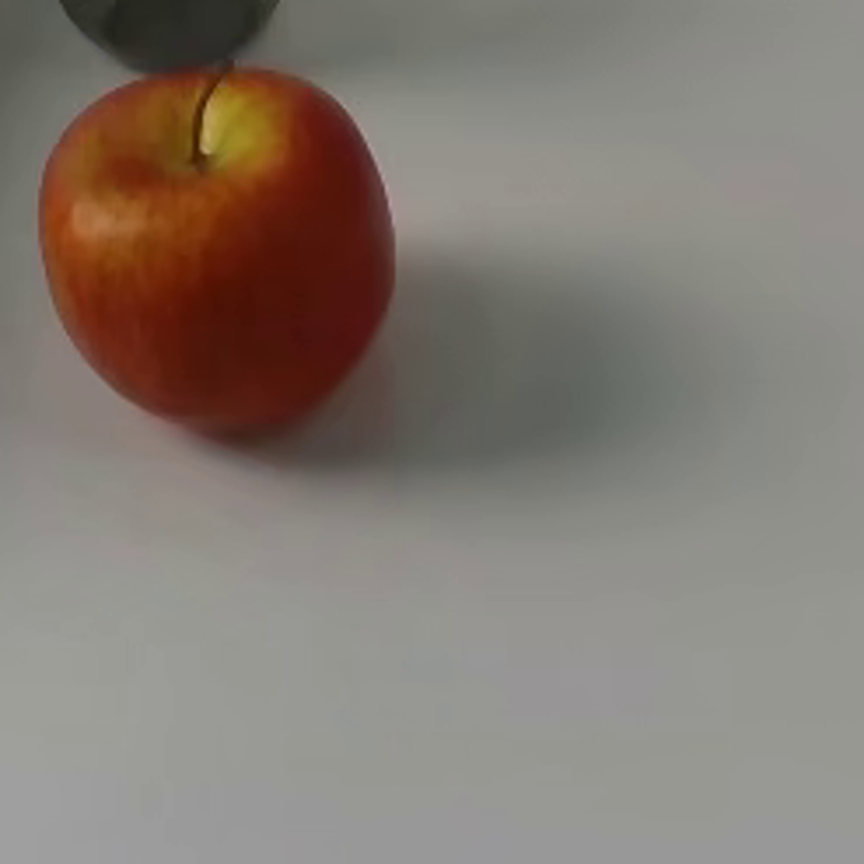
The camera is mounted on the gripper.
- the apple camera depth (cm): 44.0
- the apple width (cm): 7.5
